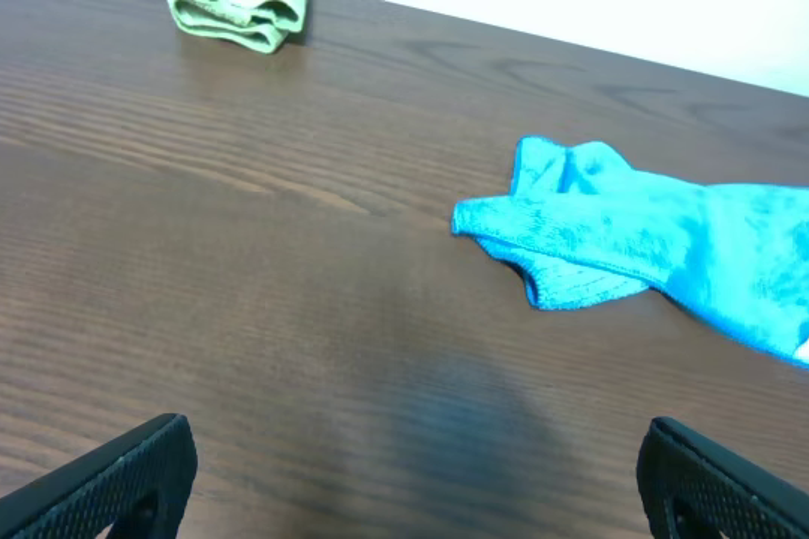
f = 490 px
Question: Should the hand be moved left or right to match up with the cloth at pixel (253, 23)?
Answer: left

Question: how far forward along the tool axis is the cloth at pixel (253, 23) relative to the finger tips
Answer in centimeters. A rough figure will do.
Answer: 39

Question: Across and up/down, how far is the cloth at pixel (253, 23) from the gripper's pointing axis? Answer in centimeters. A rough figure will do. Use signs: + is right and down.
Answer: -13, -8

